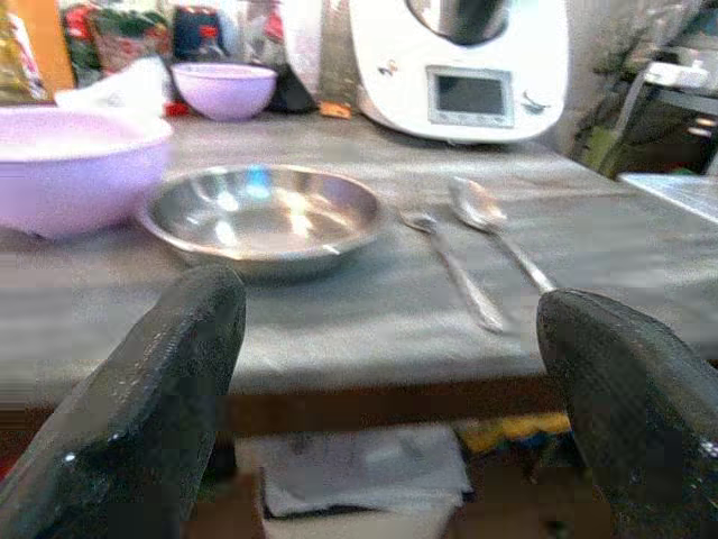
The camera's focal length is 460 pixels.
From where the picture was taken, the spot at pixel <530, 193> is about 47.5 centimetres away.
From where the picture was taken, the spot at pixel <378, 257> is about 32.1 centimetres away.
From where the picture was taken, the spot at pixel <461, 481> is about 70.8 centimetres away.
From where the picture was taken, the spot at pixel <452, 129> is about 59.1 centimetres away.
